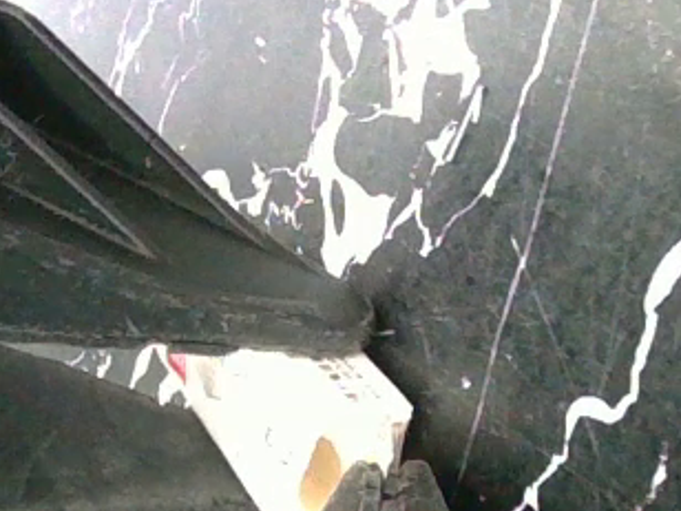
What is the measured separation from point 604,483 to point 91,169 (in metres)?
0.092

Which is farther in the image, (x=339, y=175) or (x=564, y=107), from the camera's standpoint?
(x=339, y=175)

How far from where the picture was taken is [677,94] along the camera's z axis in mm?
113

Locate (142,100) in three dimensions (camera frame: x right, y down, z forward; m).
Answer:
(-0.047, -0.036, 0.242)

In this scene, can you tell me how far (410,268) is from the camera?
15.4cm

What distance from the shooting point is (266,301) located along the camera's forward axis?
0.144 m

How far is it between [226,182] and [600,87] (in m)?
0.101

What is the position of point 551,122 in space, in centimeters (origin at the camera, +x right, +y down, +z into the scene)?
(2.9, -1.8, 13.0)

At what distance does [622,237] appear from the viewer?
0.389 feet

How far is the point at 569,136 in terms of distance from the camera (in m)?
0.127

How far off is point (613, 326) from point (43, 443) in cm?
9.5

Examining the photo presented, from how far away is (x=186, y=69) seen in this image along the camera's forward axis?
22.2 centimetres

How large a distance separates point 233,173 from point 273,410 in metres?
0.061

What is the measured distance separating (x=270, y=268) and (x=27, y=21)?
0.176 feet

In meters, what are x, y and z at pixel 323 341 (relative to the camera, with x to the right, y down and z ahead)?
(-0.002, 0.014, 0.150)

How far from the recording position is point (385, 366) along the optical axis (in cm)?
15.9

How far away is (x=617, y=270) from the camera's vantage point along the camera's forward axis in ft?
0.391

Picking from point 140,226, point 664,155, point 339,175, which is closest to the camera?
point 664,155

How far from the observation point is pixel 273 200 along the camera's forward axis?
0.190m

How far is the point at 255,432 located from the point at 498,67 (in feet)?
0.237

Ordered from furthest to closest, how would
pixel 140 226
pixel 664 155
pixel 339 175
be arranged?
pixel 339 175, pixel 140 226, pixel 664 155

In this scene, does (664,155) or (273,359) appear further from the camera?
(273,359)

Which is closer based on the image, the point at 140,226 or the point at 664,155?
the point at 664,155
